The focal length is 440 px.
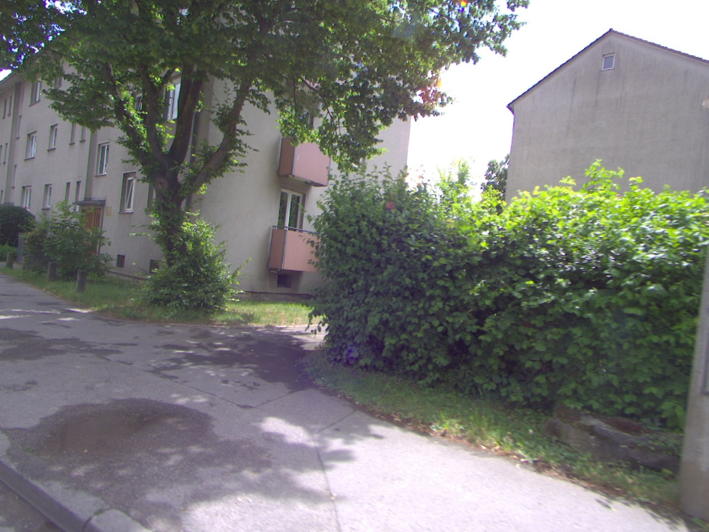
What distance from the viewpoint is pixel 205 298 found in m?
8.52

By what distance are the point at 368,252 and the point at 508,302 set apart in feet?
5.69

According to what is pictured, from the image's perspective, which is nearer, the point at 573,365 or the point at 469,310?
the point at 573,365

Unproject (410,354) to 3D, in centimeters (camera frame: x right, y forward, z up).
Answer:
(70, 535, -106)

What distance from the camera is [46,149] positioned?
20518 mm

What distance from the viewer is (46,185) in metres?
20.2

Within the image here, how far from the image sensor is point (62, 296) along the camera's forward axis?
9319mm

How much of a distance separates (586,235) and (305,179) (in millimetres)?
9668

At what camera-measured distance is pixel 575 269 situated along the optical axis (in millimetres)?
4397

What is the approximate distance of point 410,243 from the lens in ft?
16.7

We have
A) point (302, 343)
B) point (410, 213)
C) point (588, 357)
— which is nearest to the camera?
point (588, 357)

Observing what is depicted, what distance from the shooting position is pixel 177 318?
7875 millimetres

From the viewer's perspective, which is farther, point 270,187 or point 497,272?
point 270,187

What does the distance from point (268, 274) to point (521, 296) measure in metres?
9.68

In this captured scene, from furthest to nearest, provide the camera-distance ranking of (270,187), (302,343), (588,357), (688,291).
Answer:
(270,187)
(302,343)
(588,357)
(688,291)

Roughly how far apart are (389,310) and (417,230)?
999mm

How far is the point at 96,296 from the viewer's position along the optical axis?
9.30 m

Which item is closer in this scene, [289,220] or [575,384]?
[575,384]

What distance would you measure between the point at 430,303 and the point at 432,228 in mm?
974

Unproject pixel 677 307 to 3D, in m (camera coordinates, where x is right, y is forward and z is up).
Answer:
(2.83, 3.77, -0.35)

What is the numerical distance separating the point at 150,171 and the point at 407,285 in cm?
607

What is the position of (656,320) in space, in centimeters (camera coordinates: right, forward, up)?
(279, 397, -49)

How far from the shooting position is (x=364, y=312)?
211 inches
